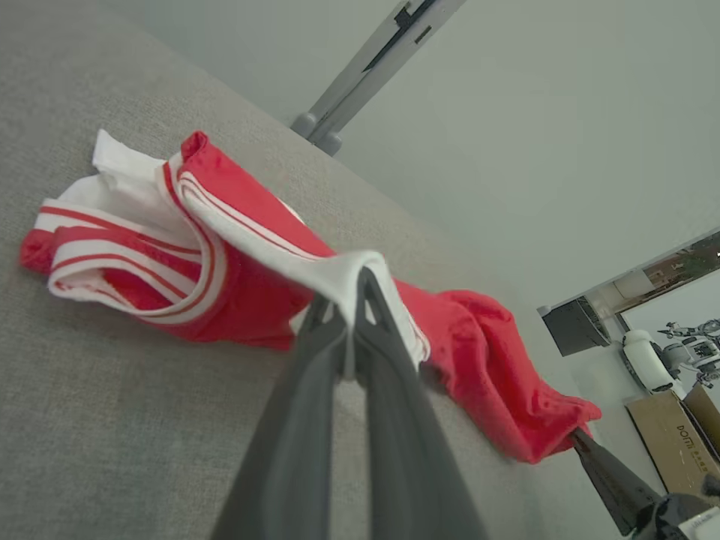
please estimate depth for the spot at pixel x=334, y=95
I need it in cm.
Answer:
Looks like 71.0 cm.
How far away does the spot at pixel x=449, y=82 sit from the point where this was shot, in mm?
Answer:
Roughly 716 mm from the viewpoint.
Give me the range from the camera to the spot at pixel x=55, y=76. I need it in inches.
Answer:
7.6 in, roughly.
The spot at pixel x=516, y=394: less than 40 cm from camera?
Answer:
Yes
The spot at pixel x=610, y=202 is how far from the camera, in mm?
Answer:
It's about 982 mm away.
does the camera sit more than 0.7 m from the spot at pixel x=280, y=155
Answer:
No
